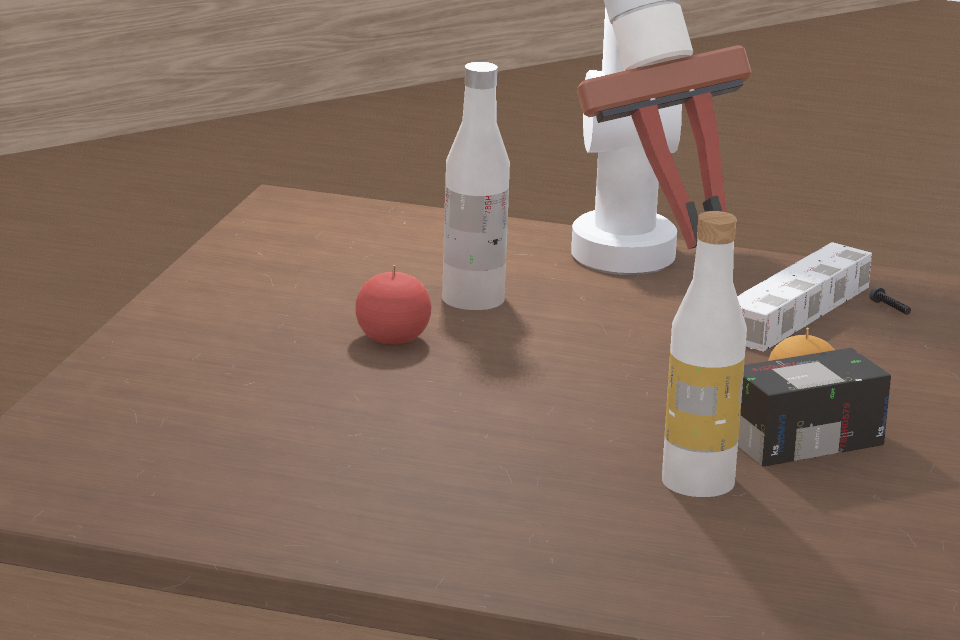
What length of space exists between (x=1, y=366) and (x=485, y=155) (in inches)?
86.71

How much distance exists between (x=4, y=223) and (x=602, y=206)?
2.72m

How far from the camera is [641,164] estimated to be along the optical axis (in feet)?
8.27

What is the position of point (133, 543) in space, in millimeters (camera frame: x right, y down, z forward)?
(-267, 172, 1993)

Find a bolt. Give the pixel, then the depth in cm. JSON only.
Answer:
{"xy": [881, 296], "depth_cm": 248.8}

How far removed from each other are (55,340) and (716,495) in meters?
2.61

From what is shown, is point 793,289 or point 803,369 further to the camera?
point 793,289

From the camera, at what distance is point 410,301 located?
2.33 meters

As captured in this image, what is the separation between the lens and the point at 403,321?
2.33 m

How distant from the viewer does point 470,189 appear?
2402 millimetres

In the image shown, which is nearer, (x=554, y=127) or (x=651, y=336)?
(x=651, y=336)

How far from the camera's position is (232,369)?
90.64 inches

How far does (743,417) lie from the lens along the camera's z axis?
85.51 inches

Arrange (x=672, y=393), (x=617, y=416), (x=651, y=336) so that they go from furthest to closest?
(x=651, y=336) > (x=617, y=416) > (x=672, y=393)

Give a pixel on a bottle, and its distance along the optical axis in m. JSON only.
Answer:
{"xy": [476, 200], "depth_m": 2.405}

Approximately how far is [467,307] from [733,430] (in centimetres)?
43.2

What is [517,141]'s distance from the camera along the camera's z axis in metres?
5.62

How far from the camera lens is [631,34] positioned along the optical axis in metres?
2.10

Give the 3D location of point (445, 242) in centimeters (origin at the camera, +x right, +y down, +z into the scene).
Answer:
(-3.3, -7.3, 244.3)
